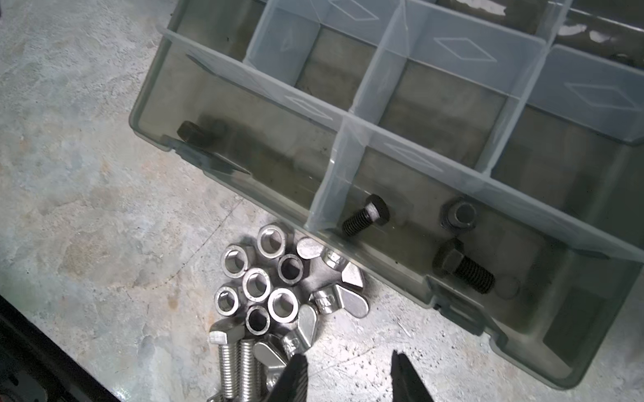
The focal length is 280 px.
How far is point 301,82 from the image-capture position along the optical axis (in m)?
0.221

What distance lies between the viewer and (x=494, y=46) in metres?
0.137

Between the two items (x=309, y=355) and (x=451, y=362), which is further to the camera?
(x=309, y=355)

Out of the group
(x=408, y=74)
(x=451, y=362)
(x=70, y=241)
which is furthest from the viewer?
(x=70, y=241)

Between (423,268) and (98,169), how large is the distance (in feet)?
0.993

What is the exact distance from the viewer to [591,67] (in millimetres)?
116

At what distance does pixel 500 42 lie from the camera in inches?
5.23

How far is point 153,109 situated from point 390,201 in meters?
0.180

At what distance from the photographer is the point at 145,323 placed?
0.250 metres

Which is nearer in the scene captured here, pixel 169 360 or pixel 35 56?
pixel 169 360

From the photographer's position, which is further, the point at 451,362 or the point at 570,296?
the point at 451,362

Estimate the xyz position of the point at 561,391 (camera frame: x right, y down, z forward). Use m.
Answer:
(0.143, 0.107, 0.150)

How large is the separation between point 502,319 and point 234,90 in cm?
25.2

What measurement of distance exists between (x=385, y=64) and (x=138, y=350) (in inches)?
11.38

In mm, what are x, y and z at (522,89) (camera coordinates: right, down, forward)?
(98, -51, 129)

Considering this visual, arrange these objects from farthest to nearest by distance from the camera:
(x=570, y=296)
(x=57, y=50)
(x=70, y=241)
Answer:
(x=57, y=50) → (x=70, y=241) → (x=570, y=296)

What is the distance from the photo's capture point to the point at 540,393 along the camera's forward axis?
0.153 m

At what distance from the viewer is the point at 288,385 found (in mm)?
75

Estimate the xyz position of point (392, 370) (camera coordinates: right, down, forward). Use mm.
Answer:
(24, 53, 89)

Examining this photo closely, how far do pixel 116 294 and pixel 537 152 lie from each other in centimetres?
34.9

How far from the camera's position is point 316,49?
0.219 m

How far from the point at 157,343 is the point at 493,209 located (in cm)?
28.0

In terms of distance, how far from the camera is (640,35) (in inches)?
5.94
